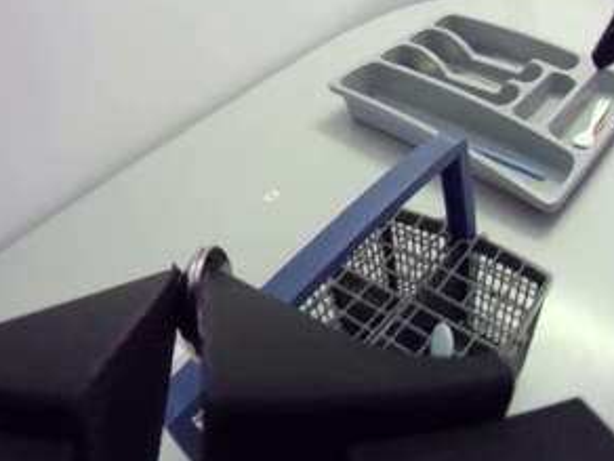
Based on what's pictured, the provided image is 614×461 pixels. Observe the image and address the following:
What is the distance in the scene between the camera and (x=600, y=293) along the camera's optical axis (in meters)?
0.38

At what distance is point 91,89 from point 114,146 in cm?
10.4

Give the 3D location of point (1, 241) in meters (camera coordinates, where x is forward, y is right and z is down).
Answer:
(0.641, -0.476, 0.032)

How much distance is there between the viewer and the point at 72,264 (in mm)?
580

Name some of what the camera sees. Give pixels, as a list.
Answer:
- drawer organizer (482, 95)

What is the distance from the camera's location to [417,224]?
0.34 m

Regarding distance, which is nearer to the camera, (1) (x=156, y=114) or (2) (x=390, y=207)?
(2) (x=390, y=207)

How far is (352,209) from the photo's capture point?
0.22 meters

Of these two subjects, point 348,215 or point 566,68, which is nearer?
point 348,215

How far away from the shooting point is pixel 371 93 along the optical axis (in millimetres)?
675

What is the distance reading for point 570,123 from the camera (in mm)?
523

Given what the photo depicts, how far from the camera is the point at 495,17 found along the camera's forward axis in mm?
790

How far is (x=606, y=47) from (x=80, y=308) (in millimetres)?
241

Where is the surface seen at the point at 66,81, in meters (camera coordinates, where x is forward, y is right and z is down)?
(0.606, -0.348, -0.214)

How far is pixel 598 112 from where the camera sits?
529mm

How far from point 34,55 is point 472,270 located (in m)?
0.61

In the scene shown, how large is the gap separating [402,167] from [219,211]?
0.39m

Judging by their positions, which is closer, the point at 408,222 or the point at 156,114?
the point at 408,222
